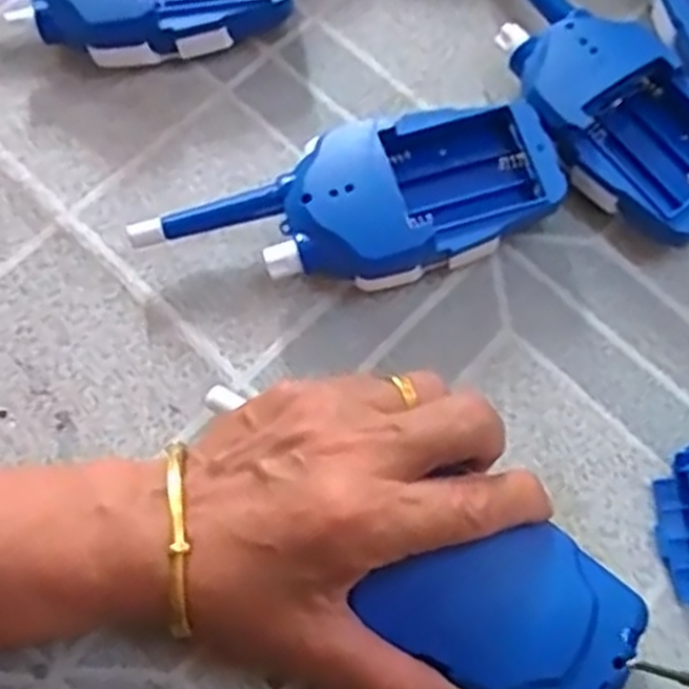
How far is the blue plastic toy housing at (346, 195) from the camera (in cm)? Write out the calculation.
Edge pixels: (134, 246), (535, 112)
Physical size ≈ 16.8 cm
Size in the image = √((535 − 134)² + (246 − 112)²) = 423 px
Focal length ≈ 850 px
Depth = focal length × physical size / size in the image = 850 × 16.8 / 423 = 33.8 cm
